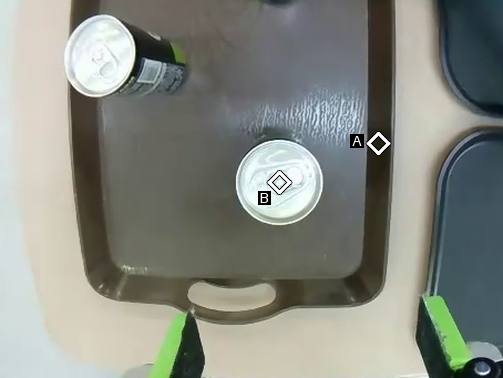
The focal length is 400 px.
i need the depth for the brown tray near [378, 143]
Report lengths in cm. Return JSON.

{"answer_cm": 34.6}

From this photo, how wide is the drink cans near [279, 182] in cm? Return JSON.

{"answer_cm": 5.1}

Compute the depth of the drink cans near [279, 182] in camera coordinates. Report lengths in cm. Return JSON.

{"answer_cm": 23.5}

